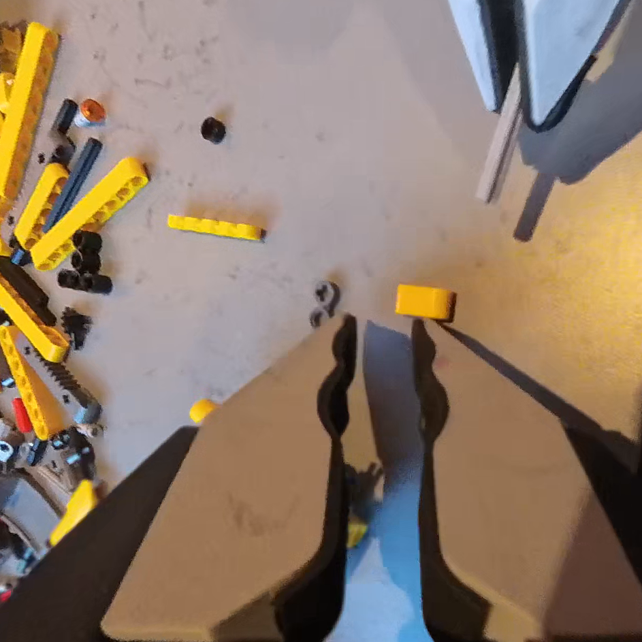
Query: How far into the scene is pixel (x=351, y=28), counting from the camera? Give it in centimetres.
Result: 16.9
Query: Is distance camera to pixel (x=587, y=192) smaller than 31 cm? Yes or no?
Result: yes
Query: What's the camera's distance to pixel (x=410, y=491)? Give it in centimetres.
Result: 15.4
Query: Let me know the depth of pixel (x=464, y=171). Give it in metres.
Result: 0.147
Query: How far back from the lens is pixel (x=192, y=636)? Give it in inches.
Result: 2.5
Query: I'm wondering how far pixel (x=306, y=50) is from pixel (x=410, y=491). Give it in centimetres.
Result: 13.7
